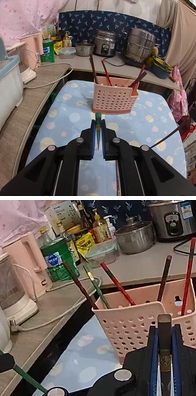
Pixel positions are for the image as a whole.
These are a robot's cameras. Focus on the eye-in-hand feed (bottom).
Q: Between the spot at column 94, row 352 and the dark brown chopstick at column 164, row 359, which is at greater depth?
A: spot at column 94, row 352
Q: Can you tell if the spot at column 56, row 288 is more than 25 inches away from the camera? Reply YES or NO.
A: YES
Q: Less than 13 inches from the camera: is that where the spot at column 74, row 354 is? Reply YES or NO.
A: NO
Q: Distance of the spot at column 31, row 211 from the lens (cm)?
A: 104.2
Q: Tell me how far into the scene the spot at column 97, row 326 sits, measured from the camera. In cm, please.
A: 63.2
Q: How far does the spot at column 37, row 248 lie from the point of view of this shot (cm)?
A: 78.2
